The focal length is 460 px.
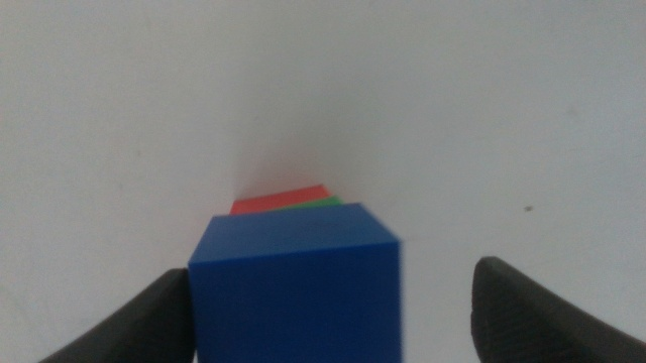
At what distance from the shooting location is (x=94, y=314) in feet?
0.820

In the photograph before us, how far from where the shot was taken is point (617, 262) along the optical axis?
0.955 feet

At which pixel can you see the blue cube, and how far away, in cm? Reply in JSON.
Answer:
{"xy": [298, 287], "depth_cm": 12.3}

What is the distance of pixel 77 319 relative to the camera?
0.249 m

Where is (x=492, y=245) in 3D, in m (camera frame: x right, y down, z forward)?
(0.104, 0.039, 0.282)

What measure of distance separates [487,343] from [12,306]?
24.5 cm

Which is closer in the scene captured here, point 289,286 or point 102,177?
point 289,286

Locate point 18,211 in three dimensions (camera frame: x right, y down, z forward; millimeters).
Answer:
(-157, 15, 238)

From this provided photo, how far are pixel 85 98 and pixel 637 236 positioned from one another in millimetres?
336

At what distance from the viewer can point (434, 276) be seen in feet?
0.914

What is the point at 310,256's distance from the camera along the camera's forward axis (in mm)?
124

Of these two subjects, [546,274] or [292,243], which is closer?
[292,243]

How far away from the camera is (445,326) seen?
28.3 centimetres

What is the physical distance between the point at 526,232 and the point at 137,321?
9.97 inches

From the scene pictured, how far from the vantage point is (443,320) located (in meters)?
0.282

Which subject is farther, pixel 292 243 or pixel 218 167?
pixel 218 167

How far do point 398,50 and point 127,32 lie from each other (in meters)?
0.145

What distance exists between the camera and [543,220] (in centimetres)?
28.5
